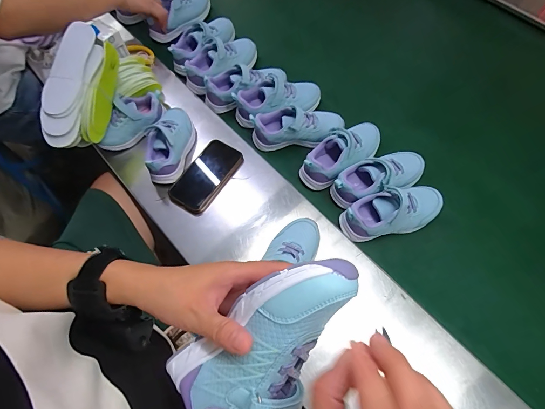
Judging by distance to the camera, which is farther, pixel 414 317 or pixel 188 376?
pixel 414 317

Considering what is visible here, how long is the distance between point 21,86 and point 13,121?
8.5cm

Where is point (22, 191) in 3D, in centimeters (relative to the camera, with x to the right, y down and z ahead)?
(-106.6, -5.6, 134.3)

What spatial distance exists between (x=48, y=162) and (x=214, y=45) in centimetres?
89.7

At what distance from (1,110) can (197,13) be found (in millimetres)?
533

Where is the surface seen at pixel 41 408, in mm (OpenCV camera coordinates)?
(-138, 122, 188)

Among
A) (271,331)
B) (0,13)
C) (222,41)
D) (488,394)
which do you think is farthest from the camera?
(222,41)

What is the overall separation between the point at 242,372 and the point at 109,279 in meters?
0.14

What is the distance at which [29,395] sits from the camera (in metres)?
0.18

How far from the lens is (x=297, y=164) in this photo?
2.259 feet

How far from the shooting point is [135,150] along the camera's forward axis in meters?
0.66

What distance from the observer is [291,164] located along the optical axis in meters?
0.69

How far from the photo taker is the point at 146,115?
63.3 cm

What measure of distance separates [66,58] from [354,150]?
54.1 cm

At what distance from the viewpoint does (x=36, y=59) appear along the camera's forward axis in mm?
770

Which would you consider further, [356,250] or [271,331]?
[356,250]

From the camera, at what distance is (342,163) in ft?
1.96

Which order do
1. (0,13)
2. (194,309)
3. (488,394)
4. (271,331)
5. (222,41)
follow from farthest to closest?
(222,41) > (0,13) > (488,394) > (194,309) > (271,331)

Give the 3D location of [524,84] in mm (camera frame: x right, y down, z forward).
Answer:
(553, -262, 690)

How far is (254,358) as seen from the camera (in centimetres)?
22.2

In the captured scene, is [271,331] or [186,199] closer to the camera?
[271,331]

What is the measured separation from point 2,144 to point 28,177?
171 millimetres

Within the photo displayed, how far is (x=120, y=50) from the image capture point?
686 millimetres
